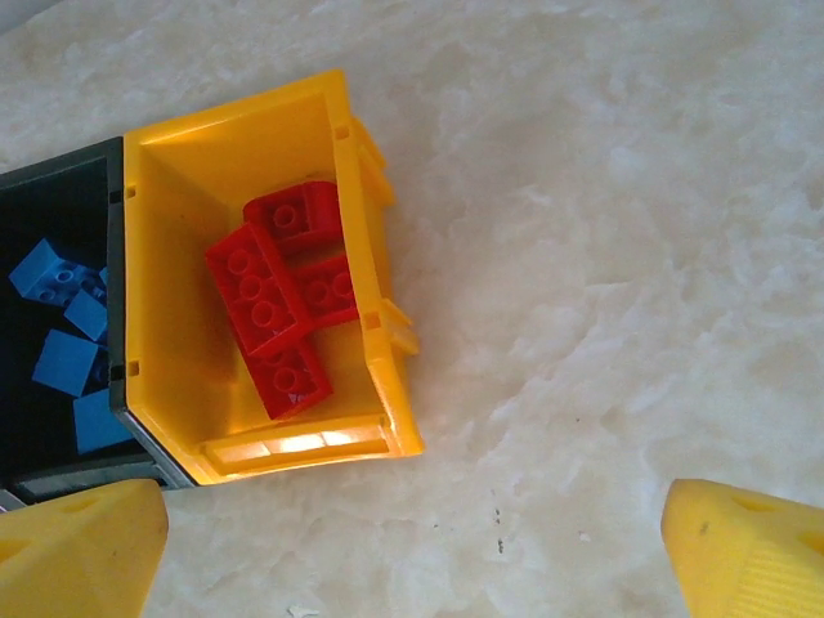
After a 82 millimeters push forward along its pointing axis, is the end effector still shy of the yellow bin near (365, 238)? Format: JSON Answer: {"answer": true}
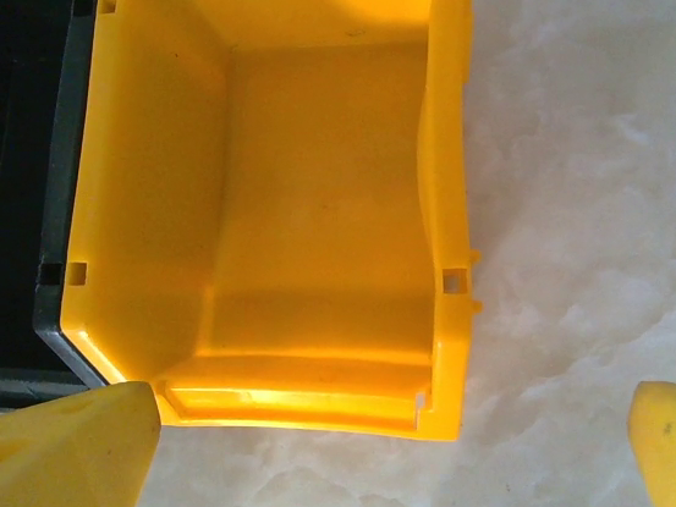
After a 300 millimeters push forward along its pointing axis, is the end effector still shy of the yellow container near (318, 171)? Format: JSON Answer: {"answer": false}
